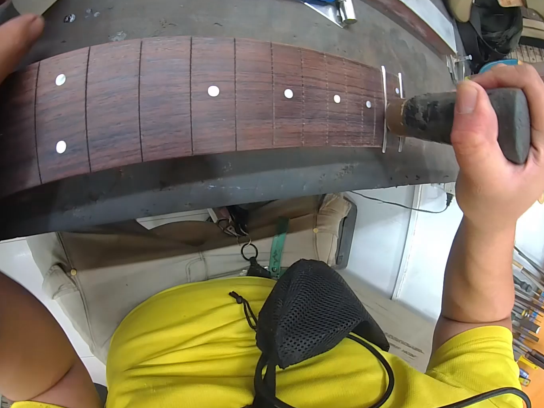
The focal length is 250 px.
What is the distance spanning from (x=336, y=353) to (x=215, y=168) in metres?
0.202

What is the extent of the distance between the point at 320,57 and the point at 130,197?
136 millimetres

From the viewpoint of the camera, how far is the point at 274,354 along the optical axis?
18.0 centimetres

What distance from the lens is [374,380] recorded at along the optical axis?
0.523ft

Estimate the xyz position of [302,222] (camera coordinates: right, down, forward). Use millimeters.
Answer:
(55, 33, 441)

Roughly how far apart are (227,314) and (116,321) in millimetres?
184

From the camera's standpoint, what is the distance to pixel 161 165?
12.5 centimetres

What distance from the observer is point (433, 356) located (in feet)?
0.715

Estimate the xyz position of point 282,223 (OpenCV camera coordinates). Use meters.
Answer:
(0.018, 0.033, 0.417)

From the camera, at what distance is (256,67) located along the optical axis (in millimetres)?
108

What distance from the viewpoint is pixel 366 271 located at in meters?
0.929

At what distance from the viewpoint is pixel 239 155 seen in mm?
146

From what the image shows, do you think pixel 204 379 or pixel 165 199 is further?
pixel 204 379

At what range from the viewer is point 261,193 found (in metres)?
0.163

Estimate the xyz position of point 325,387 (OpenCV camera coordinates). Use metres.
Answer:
(0.042, 0.152, 0.158)

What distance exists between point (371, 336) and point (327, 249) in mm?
224

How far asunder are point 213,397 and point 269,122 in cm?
19.8

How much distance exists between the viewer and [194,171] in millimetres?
136

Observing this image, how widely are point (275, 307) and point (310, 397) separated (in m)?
0.094
